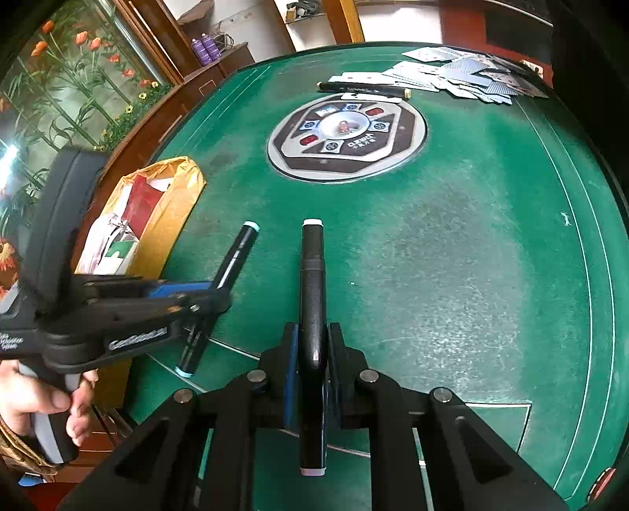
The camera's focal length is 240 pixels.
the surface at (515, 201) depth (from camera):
15.8 cm
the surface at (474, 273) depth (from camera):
15.0 cm
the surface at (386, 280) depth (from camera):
17.0 cm
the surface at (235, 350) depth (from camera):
18.1 cm
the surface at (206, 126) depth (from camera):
38.8 cm
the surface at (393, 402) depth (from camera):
6.7 cm
